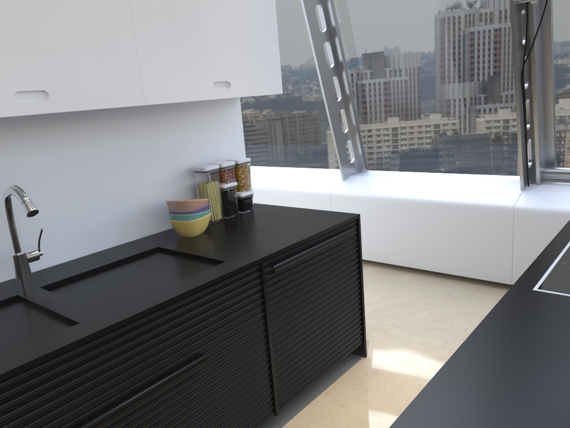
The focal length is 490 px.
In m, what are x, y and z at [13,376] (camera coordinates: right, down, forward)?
(-0.75, 0.45, 1.36)

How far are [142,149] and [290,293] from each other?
41.7 inches

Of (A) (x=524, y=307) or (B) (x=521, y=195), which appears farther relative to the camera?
(B) (x=521, y=195)

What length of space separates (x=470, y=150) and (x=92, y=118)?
2.91 metres

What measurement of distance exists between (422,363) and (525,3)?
2.36 m

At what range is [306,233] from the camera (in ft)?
7.85

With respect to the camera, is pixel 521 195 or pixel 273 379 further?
pixel 521 195

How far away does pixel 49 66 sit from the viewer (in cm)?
181

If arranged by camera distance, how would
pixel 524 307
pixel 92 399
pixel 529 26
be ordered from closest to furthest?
pixel 524 307 < pixel 92 399 < pixel 529 26

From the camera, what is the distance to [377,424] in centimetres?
229

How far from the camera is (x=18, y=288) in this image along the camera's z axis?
1.97 metres

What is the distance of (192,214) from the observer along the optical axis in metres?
2.42

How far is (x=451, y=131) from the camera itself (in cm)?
398

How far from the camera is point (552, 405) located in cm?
101

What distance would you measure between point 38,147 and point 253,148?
3.47 meters

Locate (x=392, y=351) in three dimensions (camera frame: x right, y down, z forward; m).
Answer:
(0.63, 0.81, 2.90)

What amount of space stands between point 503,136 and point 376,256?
1.38 m

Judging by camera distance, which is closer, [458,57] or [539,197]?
[539,197]

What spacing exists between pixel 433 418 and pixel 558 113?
3128 millimetres

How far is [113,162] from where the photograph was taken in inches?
95.1

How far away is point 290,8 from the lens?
14.1 ft

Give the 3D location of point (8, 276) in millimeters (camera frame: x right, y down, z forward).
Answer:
(-1168, 265, 2087)

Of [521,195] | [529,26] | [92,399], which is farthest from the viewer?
[521,195]
